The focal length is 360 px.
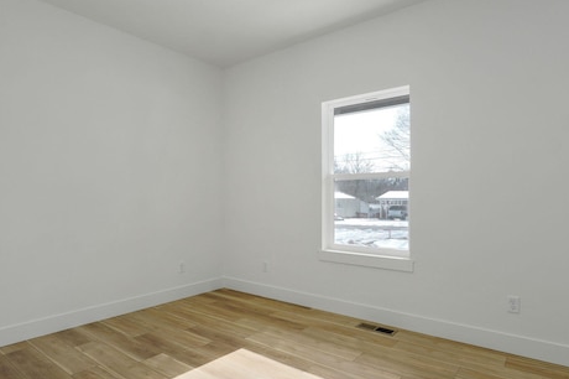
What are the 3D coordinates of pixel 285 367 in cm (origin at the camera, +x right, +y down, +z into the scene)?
(1, 123, 244)

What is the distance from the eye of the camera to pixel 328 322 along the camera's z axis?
3.29 m

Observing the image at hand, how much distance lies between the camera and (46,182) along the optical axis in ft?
10.2

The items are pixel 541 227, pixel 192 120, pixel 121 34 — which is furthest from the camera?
pixel 192 120

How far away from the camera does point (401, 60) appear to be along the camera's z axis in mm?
3180

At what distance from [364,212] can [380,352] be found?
1356 millimetres

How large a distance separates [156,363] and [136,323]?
3.05ft

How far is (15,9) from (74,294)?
2439mm

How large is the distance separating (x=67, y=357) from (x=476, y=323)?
3098 millimetres

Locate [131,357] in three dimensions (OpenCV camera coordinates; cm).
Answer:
(-112, 123, 262)

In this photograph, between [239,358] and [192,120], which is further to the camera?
[192,120]

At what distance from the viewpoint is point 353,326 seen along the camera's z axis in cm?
318

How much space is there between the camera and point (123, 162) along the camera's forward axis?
145 inches

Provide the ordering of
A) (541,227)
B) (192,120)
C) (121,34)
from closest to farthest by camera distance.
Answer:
1. (541,227)
2. (121,34)
3. (192,120)

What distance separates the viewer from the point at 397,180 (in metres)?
3.33

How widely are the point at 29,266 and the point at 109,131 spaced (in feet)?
4.57

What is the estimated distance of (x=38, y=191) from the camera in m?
3.08

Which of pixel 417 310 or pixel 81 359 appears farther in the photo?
pixel 417 310

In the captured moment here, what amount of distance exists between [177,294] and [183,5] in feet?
9.73

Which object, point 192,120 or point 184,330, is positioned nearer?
point 184,330

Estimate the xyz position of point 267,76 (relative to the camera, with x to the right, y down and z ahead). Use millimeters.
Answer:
(-189, -1317, 4219)

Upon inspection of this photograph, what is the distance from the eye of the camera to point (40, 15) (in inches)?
123

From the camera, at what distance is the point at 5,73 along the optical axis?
2.93m
